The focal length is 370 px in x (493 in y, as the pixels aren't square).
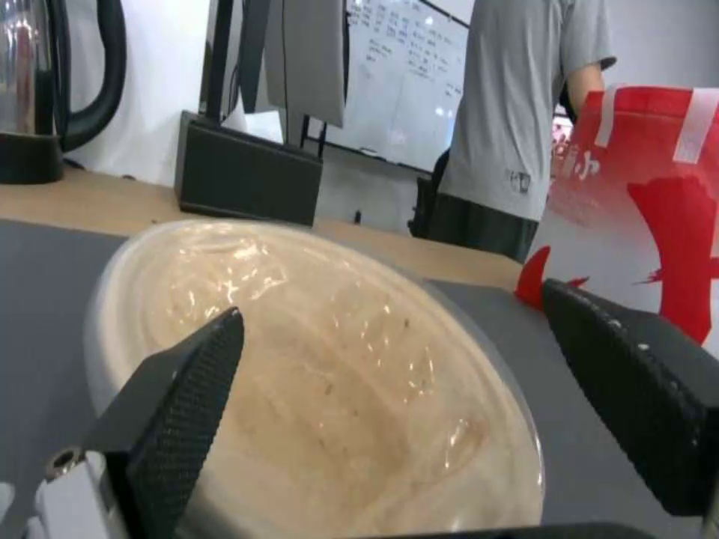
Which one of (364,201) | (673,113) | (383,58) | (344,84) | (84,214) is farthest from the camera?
(364,201)

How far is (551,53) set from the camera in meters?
1.052

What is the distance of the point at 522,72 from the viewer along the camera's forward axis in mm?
1075

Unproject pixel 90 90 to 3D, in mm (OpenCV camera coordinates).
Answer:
(-384, -195, 512)

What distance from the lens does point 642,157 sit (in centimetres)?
47.6

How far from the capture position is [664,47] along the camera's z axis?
364.5 cm

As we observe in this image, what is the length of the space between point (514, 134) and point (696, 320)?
72.2cm

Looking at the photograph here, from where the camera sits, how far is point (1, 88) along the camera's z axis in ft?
1.235

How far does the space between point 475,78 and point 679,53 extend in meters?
4.085

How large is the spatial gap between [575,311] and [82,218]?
45.5 cm

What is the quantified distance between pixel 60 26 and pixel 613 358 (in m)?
0.581

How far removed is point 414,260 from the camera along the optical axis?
70.1 cm

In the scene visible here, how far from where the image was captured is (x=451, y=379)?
18.0 cm

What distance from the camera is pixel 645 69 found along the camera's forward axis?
3627 mm

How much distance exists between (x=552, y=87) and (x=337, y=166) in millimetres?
1905

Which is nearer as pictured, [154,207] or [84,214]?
[84,214]

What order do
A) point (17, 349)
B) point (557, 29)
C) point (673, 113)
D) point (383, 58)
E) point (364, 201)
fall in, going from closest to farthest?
point (17, 349), point (673, 113), point (557, 29), point (383, 58), point (364, 201)

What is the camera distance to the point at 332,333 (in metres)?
0.215

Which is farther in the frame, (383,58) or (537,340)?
(383,58)

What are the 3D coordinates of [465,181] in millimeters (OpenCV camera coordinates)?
(328, -212, 1135)

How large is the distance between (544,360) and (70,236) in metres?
0.523

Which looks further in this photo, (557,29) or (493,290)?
(557,29)

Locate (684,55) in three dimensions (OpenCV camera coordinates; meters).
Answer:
(3.376, -1.692, 3.763)
